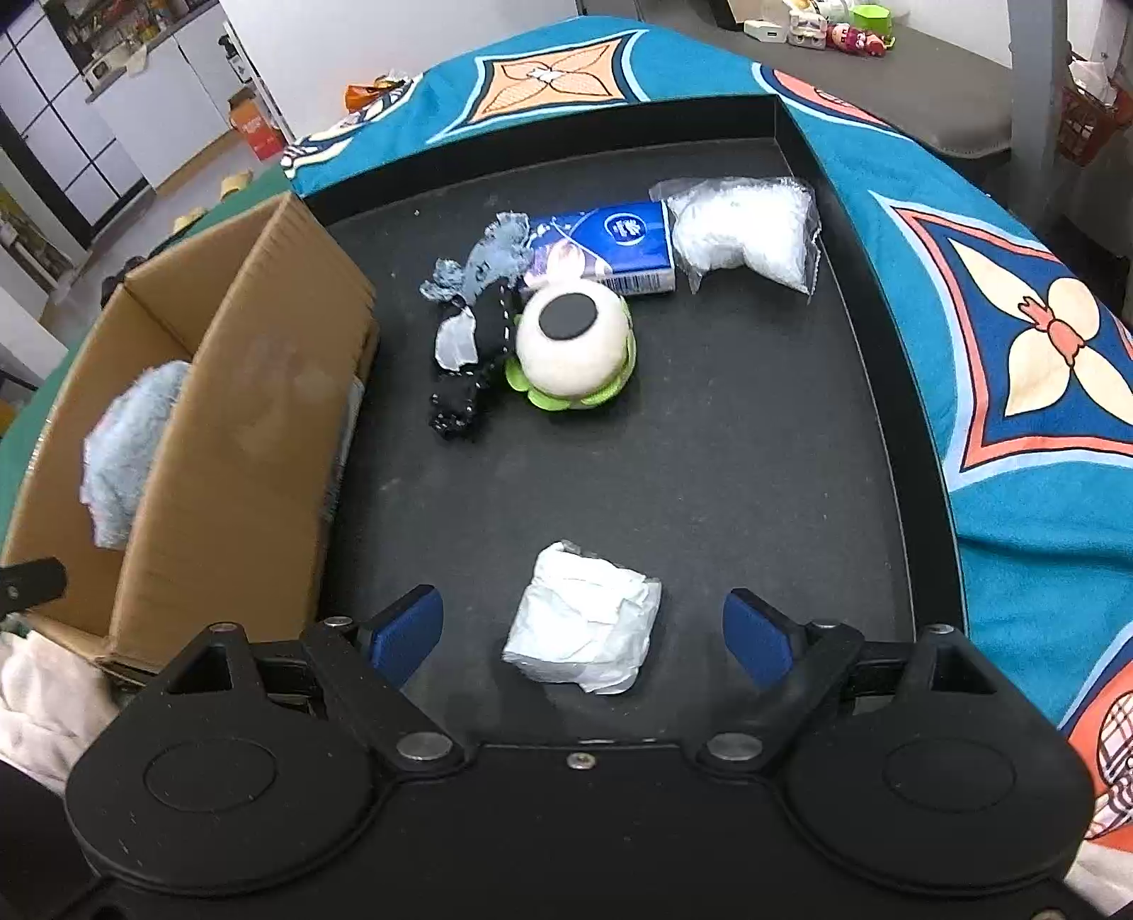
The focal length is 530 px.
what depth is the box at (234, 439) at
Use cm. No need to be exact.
Around 16 centimeters.
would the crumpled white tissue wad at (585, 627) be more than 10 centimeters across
No.
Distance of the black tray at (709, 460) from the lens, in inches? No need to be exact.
Around 8 inches.
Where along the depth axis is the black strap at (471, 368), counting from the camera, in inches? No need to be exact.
Around 9 inches.
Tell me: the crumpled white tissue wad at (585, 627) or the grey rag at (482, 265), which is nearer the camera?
The crumpled white tissue wad.
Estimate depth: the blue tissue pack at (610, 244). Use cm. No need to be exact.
Around 22 centimeters.
